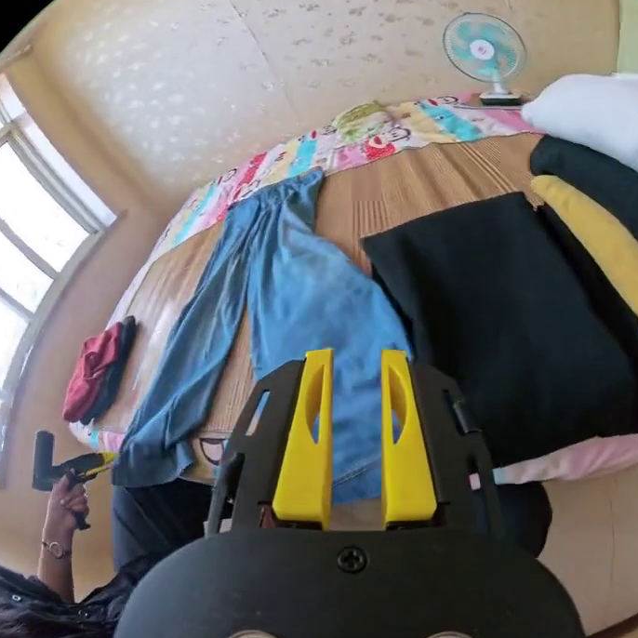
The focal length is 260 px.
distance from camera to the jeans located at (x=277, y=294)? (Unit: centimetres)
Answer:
51.5 centimetres
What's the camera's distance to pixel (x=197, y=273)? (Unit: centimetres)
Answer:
85.3 centimetres
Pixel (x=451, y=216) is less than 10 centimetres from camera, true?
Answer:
no
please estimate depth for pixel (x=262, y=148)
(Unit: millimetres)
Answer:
1583 millimetres
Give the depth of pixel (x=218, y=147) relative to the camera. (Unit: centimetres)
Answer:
159.8 centimetres
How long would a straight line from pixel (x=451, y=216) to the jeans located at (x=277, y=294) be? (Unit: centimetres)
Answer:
34.5 centimetres
